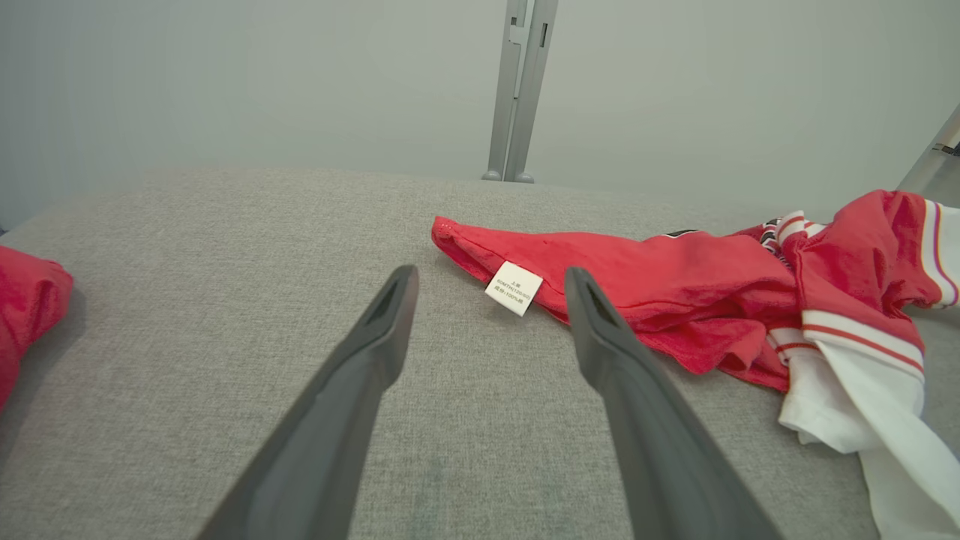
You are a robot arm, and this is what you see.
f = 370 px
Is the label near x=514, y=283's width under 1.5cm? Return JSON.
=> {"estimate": false}
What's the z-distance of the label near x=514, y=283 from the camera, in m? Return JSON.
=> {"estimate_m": 0.212}
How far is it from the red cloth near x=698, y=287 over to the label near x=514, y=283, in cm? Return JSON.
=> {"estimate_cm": 10.0}
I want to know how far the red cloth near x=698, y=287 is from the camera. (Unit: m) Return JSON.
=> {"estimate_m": 0.197}
